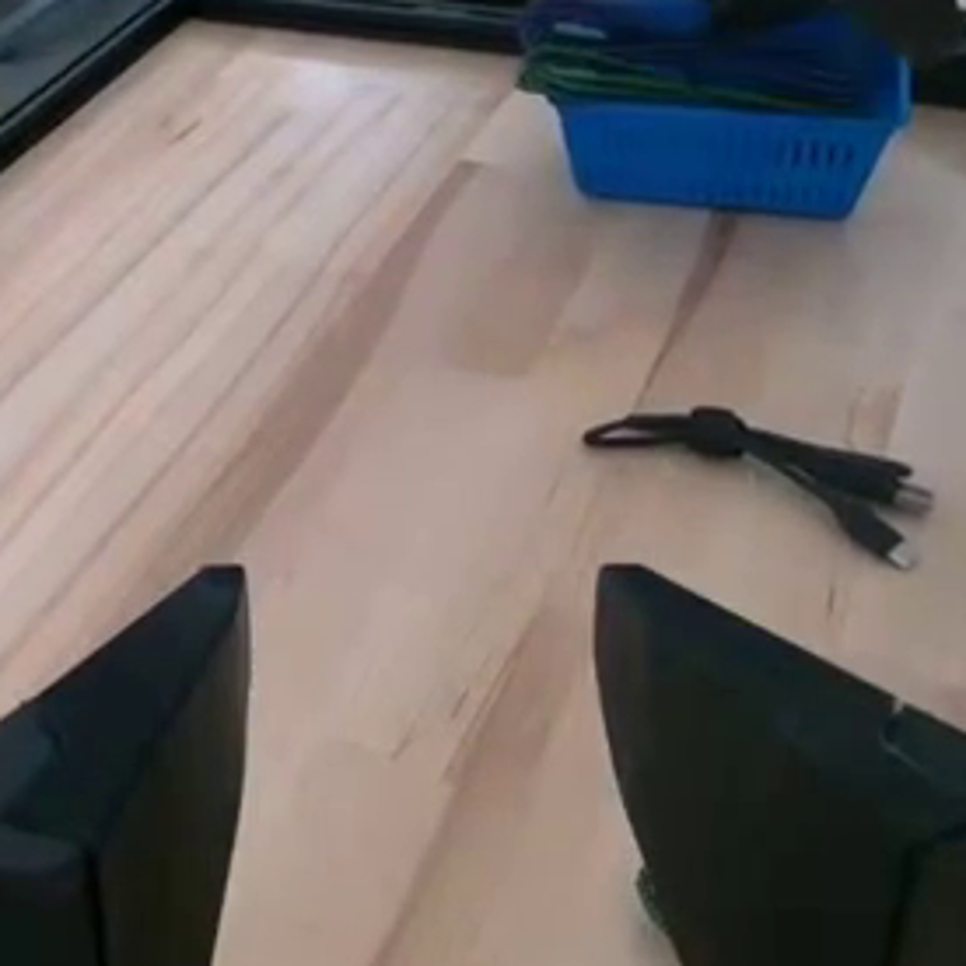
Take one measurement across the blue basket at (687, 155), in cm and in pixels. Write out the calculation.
Actual span ≈ 13.8 cm
Opposite edges: (574, 178), (893, 133)
Apparent span = √((893 − 574)² + (178 − 133)²) = 322 px
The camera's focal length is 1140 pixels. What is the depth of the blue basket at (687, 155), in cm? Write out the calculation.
Distance from the camera = focal length × actual span / apparent span = 1140 × 13.8 / 322 = 48.9 cm
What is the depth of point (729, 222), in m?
0.527
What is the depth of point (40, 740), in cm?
7.0
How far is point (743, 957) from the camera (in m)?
0.078
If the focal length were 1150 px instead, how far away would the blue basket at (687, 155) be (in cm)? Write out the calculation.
Distance from the camera = focal length × actual span / apparent span = 1150 × 13.8 / 322 = 49.3 cm
